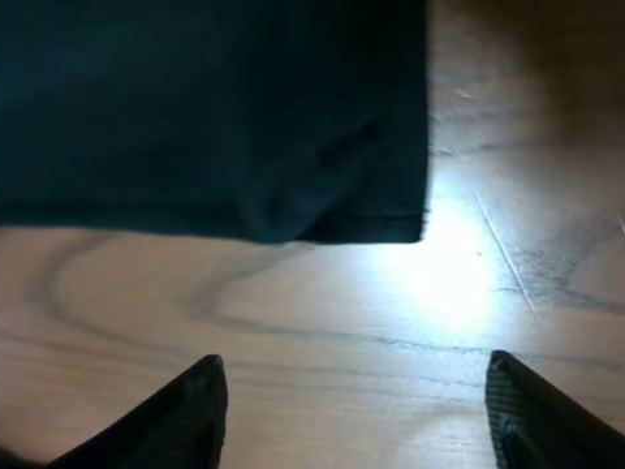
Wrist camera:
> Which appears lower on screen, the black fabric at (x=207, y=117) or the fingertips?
The fingertips.
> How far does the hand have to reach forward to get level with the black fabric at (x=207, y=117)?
2.7 inches.
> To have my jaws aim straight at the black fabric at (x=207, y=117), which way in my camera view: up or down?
Up.
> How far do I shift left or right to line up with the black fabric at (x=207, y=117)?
Left by 1.9 inches.
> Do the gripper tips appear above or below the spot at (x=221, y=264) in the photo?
Below.
